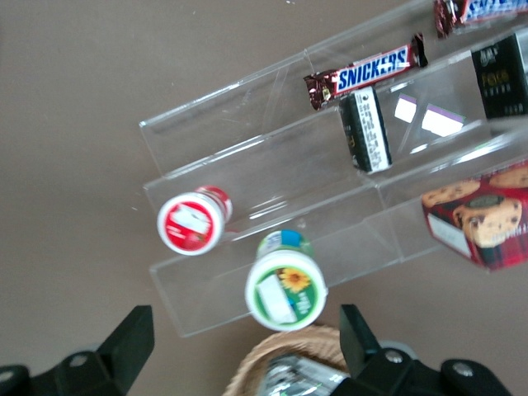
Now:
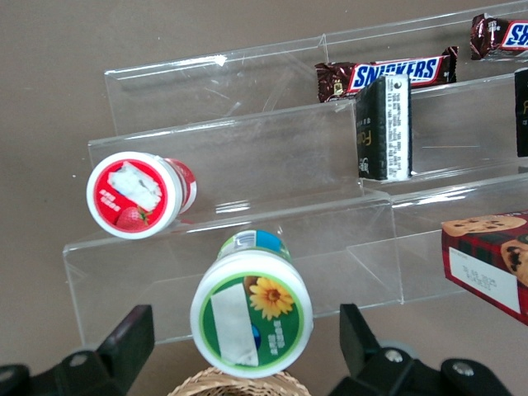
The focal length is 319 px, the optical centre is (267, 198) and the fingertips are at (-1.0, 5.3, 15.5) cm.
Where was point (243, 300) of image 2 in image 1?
[277, 284]
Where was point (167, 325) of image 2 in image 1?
[231, 308]
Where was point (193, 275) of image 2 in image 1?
[241, 266]
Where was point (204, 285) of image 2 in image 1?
[250, 278]
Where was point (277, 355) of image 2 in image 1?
[306, 313]
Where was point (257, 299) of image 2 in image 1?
[286, 281]
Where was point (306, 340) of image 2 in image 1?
[323, 301]
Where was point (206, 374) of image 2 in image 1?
[269, 340]
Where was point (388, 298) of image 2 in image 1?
[391, 259]
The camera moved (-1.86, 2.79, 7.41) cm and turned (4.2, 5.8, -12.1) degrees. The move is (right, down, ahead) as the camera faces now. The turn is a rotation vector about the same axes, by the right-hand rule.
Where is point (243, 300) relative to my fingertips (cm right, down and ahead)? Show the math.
In image 1: (277, 284)
Lens distortion: small
Corrected for the turn = (277, 284) rotated by (-4.2, -5.8, 12.1) degrees = (223, 307)
Shift in x = 223 - 243 = -20 px
Pixels from centre = 223 - 267 = -44 px
Depth = (focal length × move right - pixels from centre × move ahead) / shift = (319 × (-1.86) - (-44) × 7.41) / (-20) = (-593.34 - (-326.04)) / (-20) = -267.3 / (-20) = 13.4 cm
Right of the camera = (x - centre x) × depth / focal length = (243 - 267) × 13.4 / 319 = -1.0 cm
Down from the camera = (y - centre y) × depth / focal length = (300 - 198) × 13.4 / 319 = 4.3 cm
From the fingertips = (right, down, depth) - fingertips = (-1.0, 4.3, 13.4) - (-1.0, 5.3, 15.5) = (0.0, -1.0, -2.1) cm
Between the fingers? maybe
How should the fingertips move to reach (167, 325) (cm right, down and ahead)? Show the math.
In image 1: (231, 308)
Lens distortion: small
Corrected for the turn = (231, 308) rotated by (-4.2, -5.8, 12.1) degrees = (170, 323)
Shift in x = 170 - 167 = 3 px, too small to triangulate
Depth by eye ≈ 22.5 cm
Right of the camera = (x - centre x) × depth / focal length = (167 - 267) × 22.5 / 319 = -7.1 cm
Down from the camera = (y - centre y) × depth / focal length = (325 - 198) × 22.5 / 319 = 9.0 cm
From the fingertips = (right, down, depth) - fingertips = (-7.1, 9.0, 22.5) - (-1.0, 5.3, 15.5) = (-6.1, 3.7, 7.0) cm
Between the fingers? no
